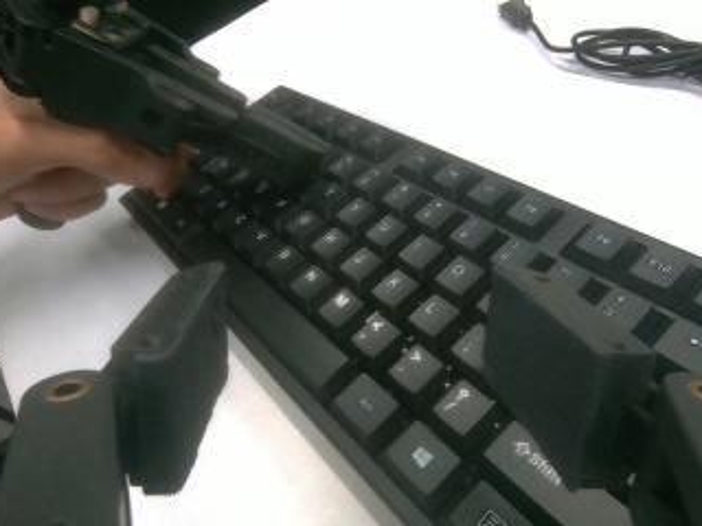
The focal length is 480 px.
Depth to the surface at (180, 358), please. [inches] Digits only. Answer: 2.7
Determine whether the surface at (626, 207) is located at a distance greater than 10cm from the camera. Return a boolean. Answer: True
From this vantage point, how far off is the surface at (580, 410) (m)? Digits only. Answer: 0.073
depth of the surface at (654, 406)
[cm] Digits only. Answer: 6.8
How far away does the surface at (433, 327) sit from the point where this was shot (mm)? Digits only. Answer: 164
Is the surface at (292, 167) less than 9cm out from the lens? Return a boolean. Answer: False
